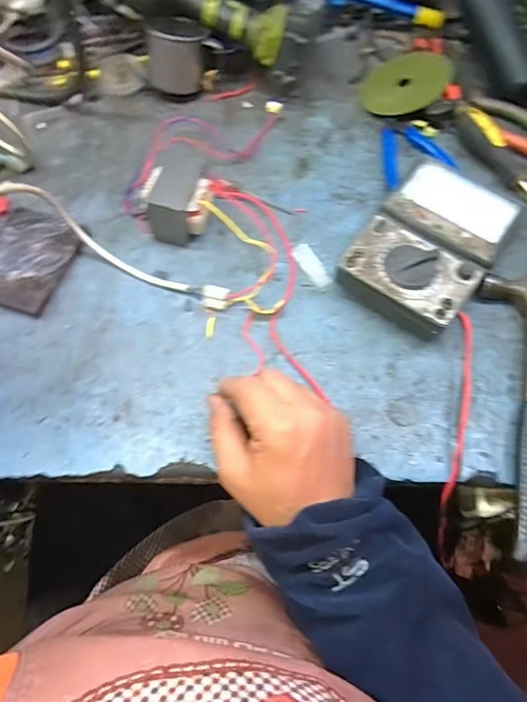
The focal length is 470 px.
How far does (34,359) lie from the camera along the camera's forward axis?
419 mm

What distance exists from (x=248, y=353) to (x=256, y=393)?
0.098 metres

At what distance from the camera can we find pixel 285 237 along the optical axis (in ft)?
1.552

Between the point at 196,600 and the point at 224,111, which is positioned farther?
the point at 224,111

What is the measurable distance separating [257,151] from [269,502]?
0.387m

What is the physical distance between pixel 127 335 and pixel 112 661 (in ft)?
0.842

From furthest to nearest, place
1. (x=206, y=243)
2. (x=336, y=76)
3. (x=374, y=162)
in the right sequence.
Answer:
1. (x=336, y=76)
2. (x=374, y=162)
3. (x=206, y=243)

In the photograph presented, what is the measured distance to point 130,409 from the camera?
39.9cm

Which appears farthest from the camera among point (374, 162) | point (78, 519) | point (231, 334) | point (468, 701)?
point (78, 519)

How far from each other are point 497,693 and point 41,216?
0.550 m

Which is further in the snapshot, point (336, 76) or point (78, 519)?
point (78, 519)

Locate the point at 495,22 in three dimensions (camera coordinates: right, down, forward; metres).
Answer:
(0.274, -0.389, 0.555)

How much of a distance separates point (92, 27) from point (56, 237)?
308 millimetres

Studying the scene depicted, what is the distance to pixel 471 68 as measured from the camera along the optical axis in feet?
1.972

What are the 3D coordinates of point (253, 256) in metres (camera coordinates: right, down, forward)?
(-0.010, -0.093, 0.465)

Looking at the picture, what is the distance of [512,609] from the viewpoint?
0.993m

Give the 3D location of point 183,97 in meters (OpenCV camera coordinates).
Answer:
(-0.096, -0.302, 0.558)

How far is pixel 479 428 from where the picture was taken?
39.4 centimetres

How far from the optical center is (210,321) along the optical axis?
434 millimetres

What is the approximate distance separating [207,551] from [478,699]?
272 mm

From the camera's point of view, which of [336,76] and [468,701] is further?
[336,76]

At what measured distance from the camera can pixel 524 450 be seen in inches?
14.80

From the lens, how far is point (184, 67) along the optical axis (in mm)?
536
